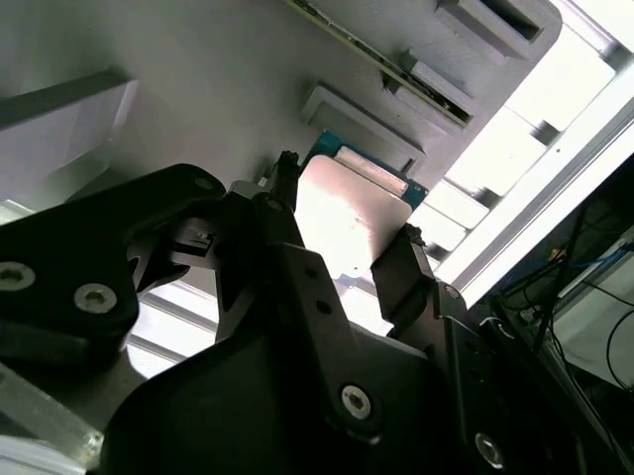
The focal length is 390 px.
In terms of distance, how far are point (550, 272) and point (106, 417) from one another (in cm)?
123.9

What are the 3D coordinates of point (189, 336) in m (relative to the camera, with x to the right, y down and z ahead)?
(-0.083, 0.067, 0.258)

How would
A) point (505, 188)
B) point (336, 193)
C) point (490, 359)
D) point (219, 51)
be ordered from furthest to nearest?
1. point (505, 188)
2. point (219, 51)
3. point (336, 193)
4. point (490, 359)

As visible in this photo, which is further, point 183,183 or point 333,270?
point 333,270

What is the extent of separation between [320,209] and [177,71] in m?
0.091

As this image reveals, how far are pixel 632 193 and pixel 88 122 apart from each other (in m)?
1.193

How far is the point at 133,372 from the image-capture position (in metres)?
0.065

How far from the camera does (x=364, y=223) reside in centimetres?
14.4

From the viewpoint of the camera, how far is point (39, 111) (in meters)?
0.119

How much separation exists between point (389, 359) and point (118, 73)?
16.5 cm

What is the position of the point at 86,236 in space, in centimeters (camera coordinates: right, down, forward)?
(-4.3, 0.0, 7.4)

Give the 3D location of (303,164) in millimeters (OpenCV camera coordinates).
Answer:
(-4, -24, 135)

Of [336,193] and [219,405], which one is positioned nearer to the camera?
[219,405]

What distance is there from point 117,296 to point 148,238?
2.5cm

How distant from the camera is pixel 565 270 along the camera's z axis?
0.995 metres

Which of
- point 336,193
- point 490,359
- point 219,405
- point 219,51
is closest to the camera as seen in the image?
point 219,405

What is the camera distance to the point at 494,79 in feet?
0.547

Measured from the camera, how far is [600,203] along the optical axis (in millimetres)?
1070

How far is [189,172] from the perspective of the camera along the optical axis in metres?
0.107

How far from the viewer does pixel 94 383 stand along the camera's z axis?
60 millimetres

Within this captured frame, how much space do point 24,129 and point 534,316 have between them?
1.375 meters

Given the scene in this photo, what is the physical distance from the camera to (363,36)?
0.160m

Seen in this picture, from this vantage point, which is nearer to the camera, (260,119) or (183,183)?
(183,183)
